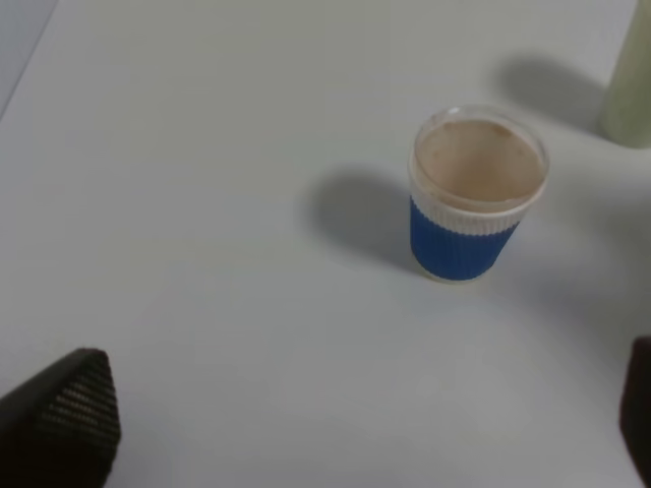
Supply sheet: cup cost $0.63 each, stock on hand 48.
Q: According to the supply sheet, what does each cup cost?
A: Each cup costs $0.63.
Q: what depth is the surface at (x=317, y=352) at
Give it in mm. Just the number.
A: 373
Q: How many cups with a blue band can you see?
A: Just one
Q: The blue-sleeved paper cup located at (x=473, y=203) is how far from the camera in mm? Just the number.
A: 327
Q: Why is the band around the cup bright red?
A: The band around the cup is actually blue, not red.
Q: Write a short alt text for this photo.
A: A cup with a coloured band and a clear rim stands on a pale surface, with dark gripper parts at the lower edges.
